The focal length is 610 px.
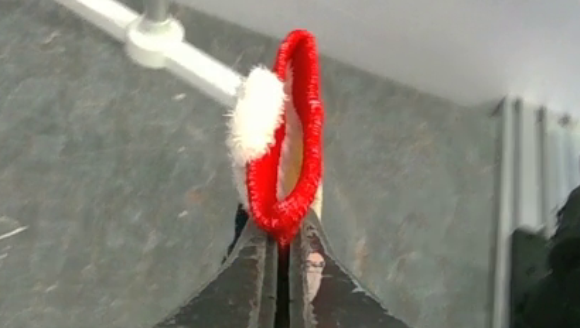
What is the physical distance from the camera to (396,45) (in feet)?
2.362

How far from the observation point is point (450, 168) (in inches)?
24.37

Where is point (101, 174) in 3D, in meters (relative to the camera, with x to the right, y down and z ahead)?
(-0.160, 0.009, 0.519)

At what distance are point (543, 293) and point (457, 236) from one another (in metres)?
0.103

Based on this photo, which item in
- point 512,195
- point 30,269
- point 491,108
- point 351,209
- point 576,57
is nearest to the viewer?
point 30,269

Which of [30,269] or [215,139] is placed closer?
[30,269]

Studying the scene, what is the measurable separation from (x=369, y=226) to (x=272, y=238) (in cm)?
43.3

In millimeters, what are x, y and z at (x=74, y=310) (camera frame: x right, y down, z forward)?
(-152, 103, 433)

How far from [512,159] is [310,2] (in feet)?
0.946

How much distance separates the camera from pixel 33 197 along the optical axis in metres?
0.488

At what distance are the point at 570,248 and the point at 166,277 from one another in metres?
0.291

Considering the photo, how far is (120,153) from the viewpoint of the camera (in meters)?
0.538

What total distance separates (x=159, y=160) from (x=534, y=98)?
0.449 meters

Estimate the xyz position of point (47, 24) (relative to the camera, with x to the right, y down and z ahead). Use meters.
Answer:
(-0.253, -0.145, 0.633)

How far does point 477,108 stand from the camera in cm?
74.9

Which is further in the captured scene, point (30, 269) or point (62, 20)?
point (62, 20)

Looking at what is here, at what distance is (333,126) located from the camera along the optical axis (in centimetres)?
62.3

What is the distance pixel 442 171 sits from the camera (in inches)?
24.18

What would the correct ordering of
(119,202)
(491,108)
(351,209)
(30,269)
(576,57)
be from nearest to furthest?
(30,269)
(119,202)
(351,209)
(576,57)
(491,108)

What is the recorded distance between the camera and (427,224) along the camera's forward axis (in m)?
0.561

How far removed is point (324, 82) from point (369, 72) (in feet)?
0.213

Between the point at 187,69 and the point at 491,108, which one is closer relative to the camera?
the point at 187,69

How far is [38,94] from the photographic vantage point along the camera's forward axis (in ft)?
1.850
